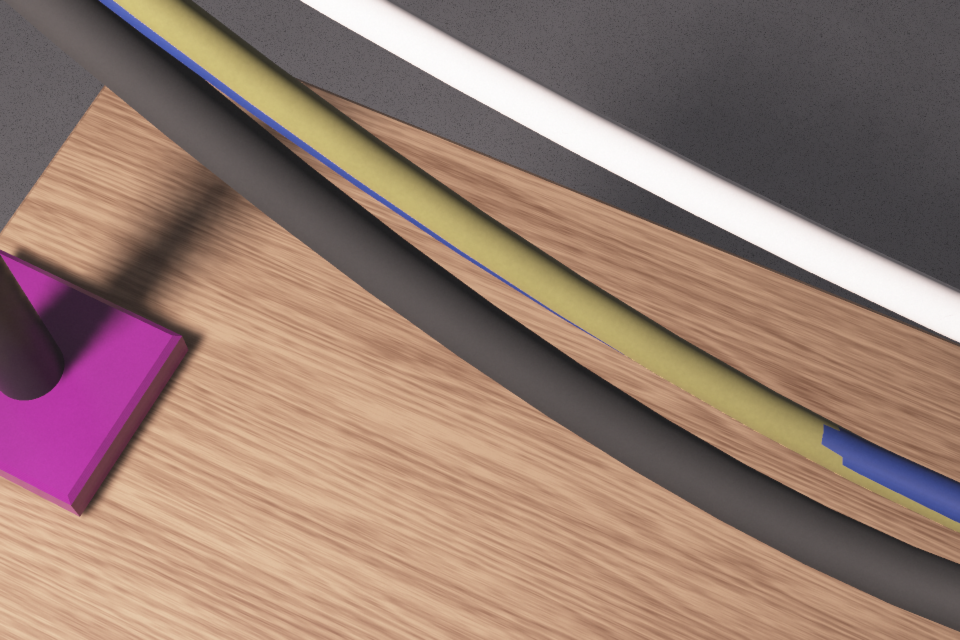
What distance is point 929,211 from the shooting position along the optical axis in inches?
58.82

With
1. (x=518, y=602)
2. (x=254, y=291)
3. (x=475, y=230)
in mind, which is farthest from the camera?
(x=254, y=291)

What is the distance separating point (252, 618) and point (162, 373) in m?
0.09

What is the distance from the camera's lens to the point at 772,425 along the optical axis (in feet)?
0.83

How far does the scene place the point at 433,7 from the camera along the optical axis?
63.51 inches

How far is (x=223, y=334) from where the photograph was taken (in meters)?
0.51

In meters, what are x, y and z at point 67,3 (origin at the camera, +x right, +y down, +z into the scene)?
(-0.068, -0.052, 0.248)

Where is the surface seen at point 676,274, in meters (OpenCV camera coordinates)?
(0.067, -0.015, 0.513)

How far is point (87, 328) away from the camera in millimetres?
491

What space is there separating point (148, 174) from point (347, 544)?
0.512ft

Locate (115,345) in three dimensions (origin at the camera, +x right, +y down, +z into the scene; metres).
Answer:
(-0.118, 0.008, 0.488)

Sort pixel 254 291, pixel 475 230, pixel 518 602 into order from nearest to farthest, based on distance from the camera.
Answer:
1. pixel 475 230
2. pixel 518 602
3. pixel 254 291

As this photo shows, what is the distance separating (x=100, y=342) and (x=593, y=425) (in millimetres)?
249

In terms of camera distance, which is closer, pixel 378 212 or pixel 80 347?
pixel 80 347

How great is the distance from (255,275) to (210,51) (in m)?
0.28

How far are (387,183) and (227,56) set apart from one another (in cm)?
3.2

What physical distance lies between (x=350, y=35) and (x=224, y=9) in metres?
0.14

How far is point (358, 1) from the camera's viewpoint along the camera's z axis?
0.679 ft

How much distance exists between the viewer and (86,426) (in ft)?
1.56

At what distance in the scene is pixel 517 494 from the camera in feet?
1.57

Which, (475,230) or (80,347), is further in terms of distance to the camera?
(80,347)

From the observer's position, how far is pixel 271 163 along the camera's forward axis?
26.5 cm

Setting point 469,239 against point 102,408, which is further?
point 102,408
